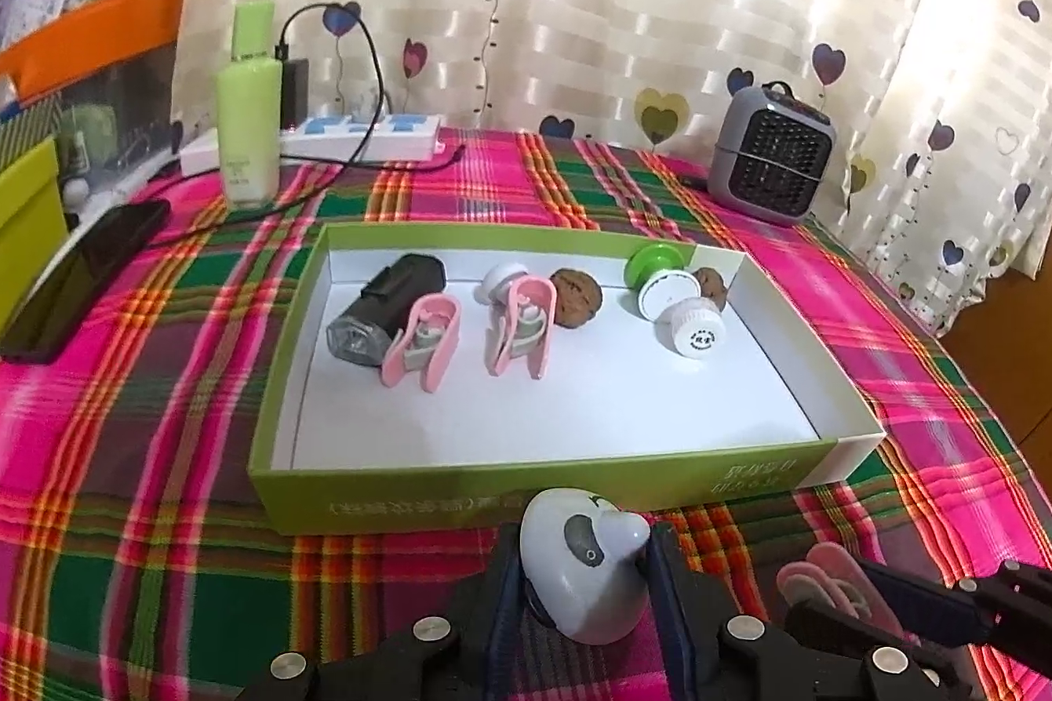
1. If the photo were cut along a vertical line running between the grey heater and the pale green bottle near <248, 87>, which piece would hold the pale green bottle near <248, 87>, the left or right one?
left
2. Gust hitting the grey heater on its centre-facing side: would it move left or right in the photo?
right
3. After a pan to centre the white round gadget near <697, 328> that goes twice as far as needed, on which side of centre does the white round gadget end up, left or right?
left
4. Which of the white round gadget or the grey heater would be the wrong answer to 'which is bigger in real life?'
the white round gadget
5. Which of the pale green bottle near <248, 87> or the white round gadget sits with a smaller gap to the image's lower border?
the white round gadget
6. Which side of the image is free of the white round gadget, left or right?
left
